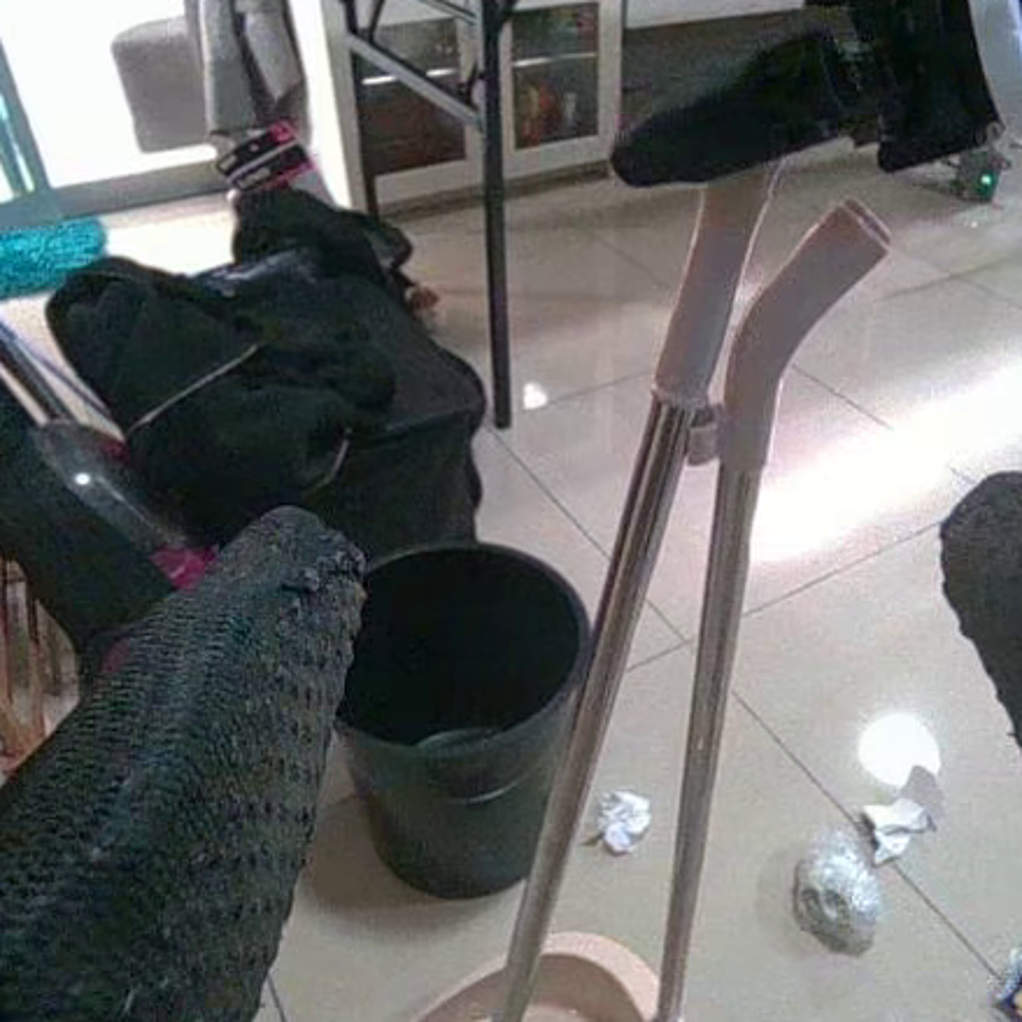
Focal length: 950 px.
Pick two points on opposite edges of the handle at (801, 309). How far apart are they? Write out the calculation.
Real size ≈ 10.6 cm
Endpoints: (720, 450), (861, 206)
Size in pixels = √((861 − 720)² + (450 − 206)²) = 282 px
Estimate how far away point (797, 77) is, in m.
0.246
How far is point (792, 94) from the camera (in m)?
0.249
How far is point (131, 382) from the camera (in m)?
1.014
